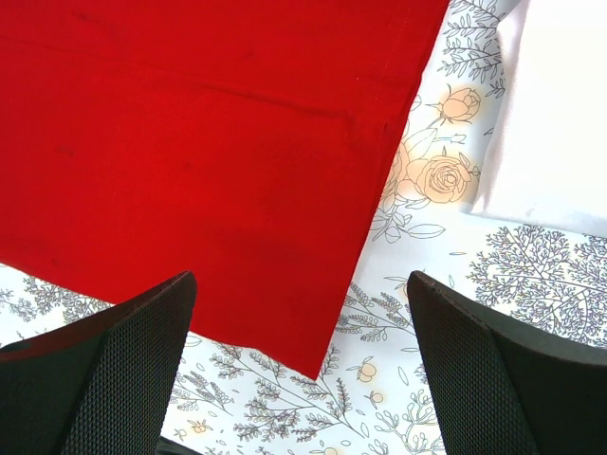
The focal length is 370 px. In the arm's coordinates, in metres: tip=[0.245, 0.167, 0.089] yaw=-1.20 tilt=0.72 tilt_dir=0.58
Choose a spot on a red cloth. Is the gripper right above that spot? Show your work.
Red cloth: pixel (211, 137)
Where the gripper would land: (324, 242)
Error right in the picture ≈ -0.068 m
Error up in the picture ≈ 0.061 m
Picture right, in the arm's axes = (cos(yaw), sin(yaw)) = (cos(-1.20), sin(-1.20)) = (0.362, -0.932)
Picture up, in the arm's axes = (-sin(yaw), cos(yaw)) = (0.932, 0.362)
Move = error right × picture right + error up × picture up = -0.068 × (0.362, -0.932) + 0.061 × (0.932, 0.362) = (0.032, 0.085) m
Target = tip + move = (0.245, 0.167) + (0.032, 0.085) = (0.277, 0.252) m
Distance to move = √(0.032² + 0.085²) = 0.091 m
Lined up (within 0.02 m)? 0.091 ≥ 0.02, so no
